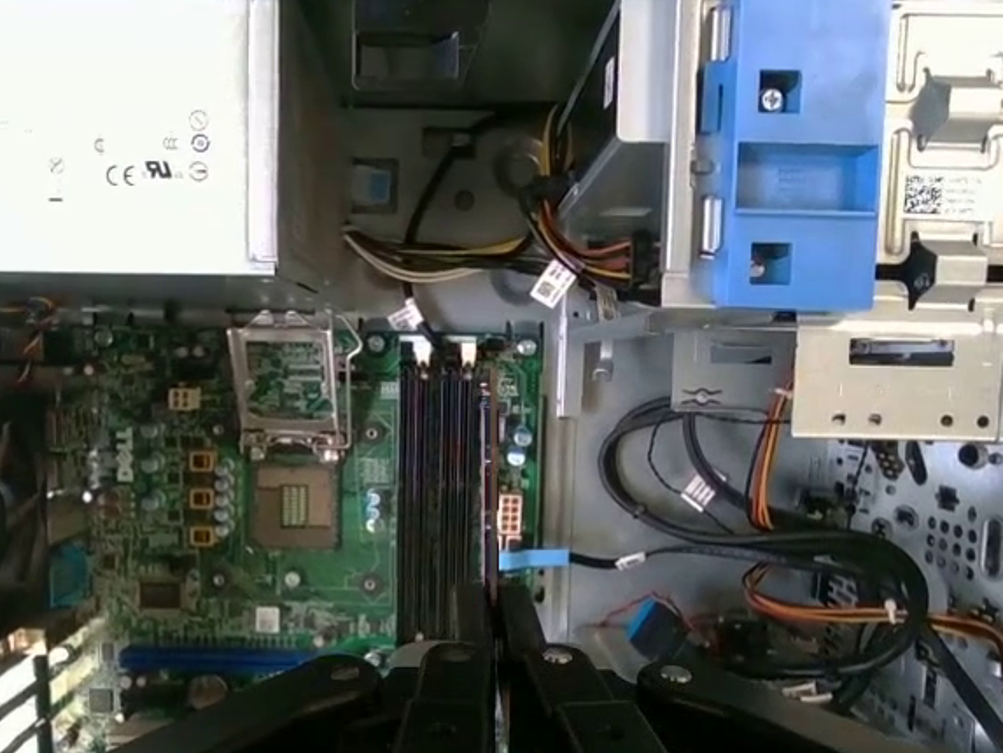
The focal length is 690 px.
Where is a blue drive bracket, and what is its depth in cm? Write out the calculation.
Pixel: (795, 76)
Endpoints: (697, 142), (879, 152)
Size in the image = sqrt((879 - 697)^2 + (152 - 142)^2) = 182 px
Actual size ≈ 4.6 cm
Distance = focal length * actual size / size in the image = 690 * 4.6 / 182 = 17.4 cm
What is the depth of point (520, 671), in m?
0.12
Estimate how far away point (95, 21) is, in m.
0.18
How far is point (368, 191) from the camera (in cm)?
33.4
